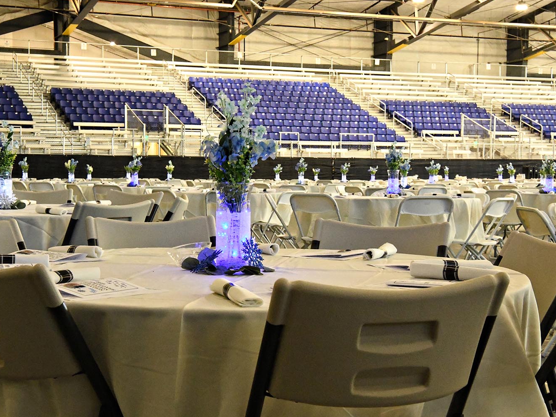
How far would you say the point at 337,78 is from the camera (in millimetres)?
23933

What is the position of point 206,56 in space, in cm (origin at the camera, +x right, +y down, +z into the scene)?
(-211, -448, 2303)

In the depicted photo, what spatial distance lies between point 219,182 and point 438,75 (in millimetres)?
24128

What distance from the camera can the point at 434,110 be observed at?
22.6 meters

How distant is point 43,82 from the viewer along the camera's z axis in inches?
787

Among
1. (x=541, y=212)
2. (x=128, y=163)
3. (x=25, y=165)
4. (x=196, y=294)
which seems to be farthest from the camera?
(x=128, y=163)

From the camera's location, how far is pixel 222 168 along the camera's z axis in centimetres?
211

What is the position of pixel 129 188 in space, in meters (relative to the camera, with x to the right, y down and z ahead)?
(-1.64, -0.22, 8.52)

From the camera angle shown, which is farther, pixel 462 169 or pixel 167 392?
pixel 462 169

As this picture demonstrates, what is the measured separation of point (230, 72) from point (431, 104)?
5986 millimetres

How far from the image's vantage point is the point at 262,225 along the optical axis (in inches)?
335

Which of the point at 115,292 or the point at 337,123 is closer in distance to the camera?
the point at 115,292

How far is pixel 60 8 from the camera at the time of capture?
21.4 meters

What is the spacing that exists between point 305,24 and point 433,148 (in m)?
7.20

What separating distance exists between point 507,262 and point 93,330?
1.45 meters

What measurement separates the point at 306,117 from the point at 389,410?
19.4 metres

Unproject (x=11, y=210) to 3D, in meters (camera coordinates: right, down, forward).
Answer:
(-1.56, 0.01, 4.53)

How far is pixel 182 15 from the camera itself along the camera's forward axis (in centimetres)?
2365

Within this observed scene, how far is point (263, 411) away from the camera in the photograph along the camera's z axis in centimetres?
155

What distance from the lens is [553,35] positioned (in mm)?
26449

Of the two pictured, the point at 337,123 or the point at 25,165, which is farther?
the point at 337,123

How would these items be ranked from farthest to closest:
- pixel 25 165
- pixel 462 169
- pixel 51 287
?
1. pixel 462 169
2. pixel 25 165
3. pixel 51 287

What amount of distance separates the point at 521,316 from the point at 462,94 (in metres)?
23.9
